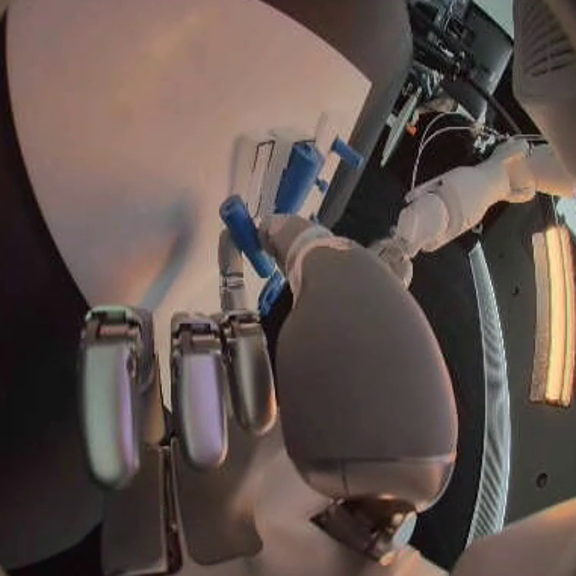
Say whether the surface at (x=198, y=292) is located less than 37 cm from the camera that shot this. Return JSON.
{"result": true}
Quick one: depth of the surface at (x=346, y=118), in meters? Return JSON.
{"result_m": 0.247}
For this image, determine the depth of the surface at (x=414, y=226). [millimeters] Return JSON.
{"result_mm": 352}
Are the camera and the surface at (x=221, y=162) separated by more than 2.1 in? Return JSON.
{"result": true}
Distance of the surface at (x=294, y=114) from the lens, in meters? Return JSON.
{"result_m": 0.146}
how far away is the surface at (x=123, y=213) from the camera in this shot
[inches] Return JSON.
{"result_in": 2.9}
